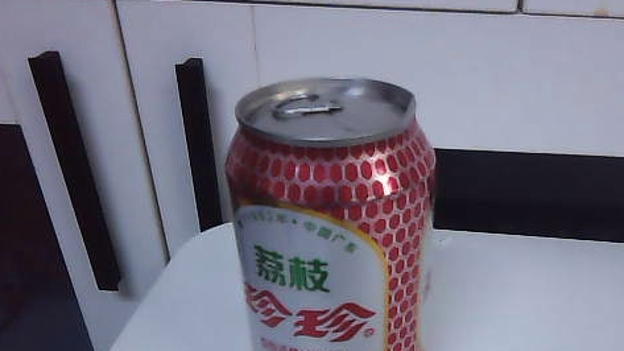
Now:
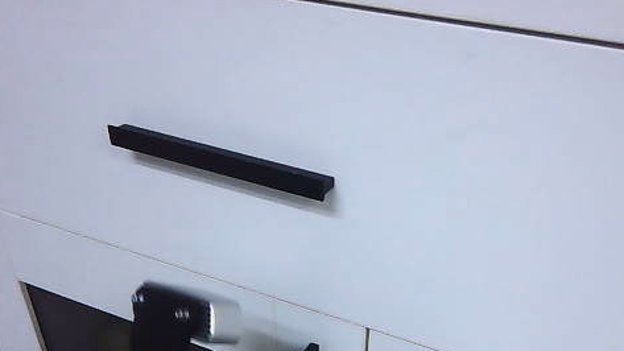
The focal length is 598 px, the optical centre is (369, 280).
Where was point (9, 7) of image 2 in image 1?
out of view
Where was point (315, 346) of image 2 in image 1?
[54, 54]
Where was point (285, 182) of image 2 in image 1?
out of view
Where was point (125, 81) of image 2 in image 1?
out of view
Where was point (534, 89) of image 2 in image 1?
out of view
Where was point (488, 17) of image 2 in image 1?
out of view
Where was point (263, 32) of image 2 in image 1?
out of view
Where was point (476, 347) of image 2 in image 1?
out of view
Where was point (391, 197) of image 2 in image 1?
out of view
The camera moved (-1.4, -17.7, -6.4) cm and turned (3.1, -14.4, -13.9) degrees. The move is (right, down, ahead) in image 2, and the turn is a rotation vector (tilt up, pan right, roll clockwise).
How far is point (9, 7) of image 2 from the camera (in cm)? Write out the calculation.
Match in image 1: out of view, so can't triangulate
Depth by eye ≈ 36.6 cm
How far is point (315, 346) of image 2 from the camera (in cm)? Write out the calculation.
Match in image 1: (54, 54)
Lens distortion: small
With the camera's turn undone = (54, 54) rotated by (-3.1, 14.4, 13.9) degrees = (281, 62)
Parallax in y = 62 − 346 = -284 px
Pixels from centre = 62 − 280 = -218 px
Depth = (focal length × move down − pixels from centre × move ahead) / parallax = (598 × (-17.7) − (-218) × (-6.4)) / (-284) = (-10584.6 − 1395.2) / (-284) = -11979.8 / (-284) = 42.2 cm
